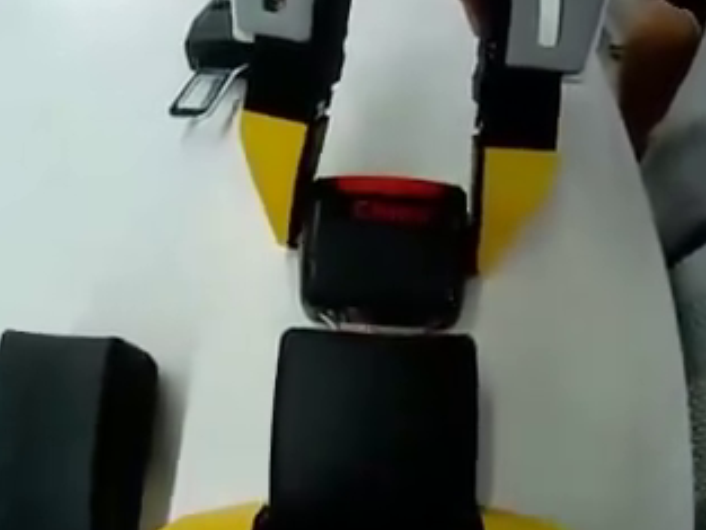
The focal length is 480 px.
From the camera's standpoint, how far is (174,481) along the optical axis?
0.13 meters

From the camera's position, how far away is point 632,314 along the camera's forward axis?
0.501ft

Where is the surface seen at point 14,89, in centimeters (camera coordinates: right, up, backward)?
(-21.3, 11.3, -23.2)

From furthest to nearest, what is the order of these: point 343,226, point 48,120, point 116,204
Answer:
point 48,120 > point 116,204 > point 343,226

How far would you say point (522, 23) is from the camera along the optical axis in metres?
0.11

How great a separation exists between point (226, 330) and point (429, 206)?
76 millimetres

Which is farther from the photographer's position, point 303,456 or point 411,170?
point 411,170

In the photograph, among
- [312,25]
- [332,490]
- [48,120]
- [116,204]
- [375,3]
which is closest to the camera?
[332,490]

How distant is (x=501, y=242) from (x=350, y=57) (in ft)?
0.43

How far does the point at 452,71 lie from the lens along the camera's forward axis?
0.711 ft

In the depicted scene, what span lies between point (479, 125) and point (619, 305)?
0.279 feet

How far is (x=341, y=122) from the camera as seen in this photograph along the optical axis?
19.8cm

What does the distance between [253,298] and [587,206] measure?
13.4 cm

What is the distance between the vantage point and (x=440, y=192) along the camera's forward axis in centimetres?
14.4

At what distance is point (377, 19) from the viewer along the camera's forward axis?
24.1cm

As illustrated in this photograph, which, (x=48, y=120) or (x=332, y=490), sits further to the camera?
(x=48, y=120)

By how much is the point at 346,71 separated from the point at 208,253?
0.11m

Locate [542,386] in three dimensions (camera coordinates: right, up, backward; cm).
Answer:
(6.1, -3.9, -14.2)

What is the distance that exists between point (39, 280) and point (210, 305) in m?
0.08

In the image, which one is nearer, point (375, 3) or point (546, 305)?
point (546, 305)

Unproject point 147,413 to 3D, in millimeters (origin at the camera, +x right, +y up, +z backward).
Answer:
(-63, -45, -132)

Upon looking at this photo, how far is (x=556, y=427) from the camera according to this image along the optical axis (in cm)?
13.5

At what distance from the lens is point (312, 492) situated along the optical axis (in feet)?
0.33
